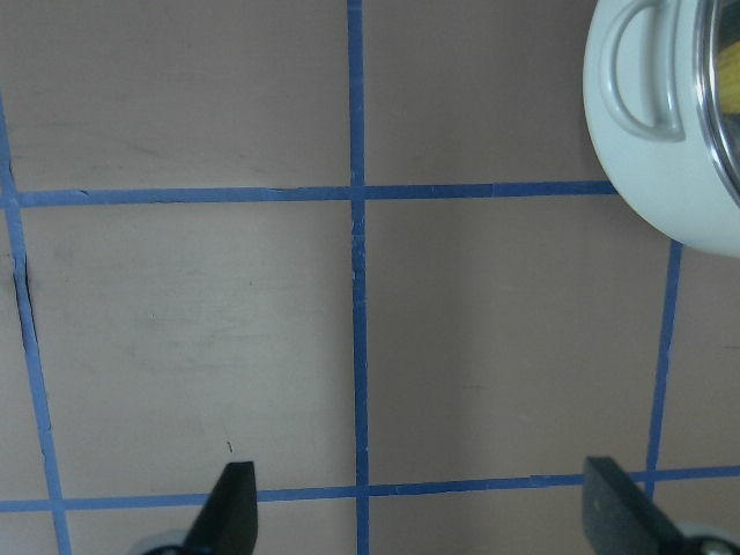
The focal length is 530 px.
In the wrist camera image, the vertical offset of the pot located at (658, 172) from the gripper's pointing line is 10.2 centimeters up.
Measured left/right from the fingertips, the pot located at (658, 172) sits 14.5 centimeters right.
In the pointing direction, the distance still to close between the jaws and the pot located at (658, 172) is 14.5 centimeters.
